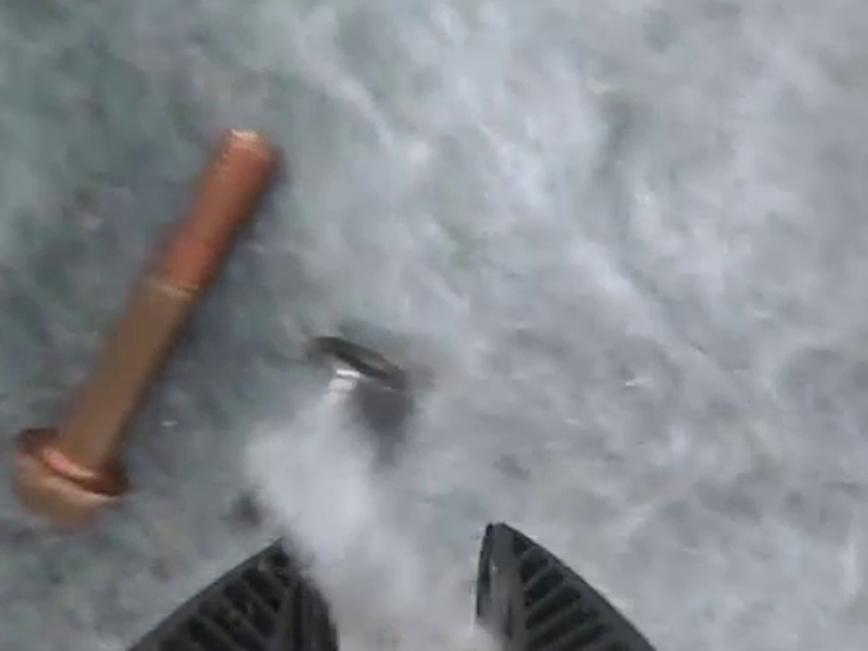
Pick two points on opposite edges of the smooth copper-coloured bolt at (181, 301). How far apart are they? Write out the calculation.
Real size ≈ 7.4 cm
Edge pixels: (37, 513), (278, 159)
Apparent size = √((278 − 37)² + (513 − 159)²) = 428 px
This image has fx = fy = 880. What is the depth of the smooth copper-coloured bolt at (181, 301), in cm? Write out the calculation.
Distance = focal length × real size / apparent size = 880 × 7.4 / 428 = 15.2 cm
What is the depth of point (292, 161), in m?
0.152
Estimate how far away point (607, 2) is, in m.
0.145
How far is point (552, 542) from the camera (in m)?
0.167
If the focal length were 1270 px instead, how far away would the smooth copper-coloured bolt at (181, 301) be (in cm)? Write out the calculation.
Distance = focal length × real size / apparent size = 1270 × 7.4 / 428 = 22.0 cm
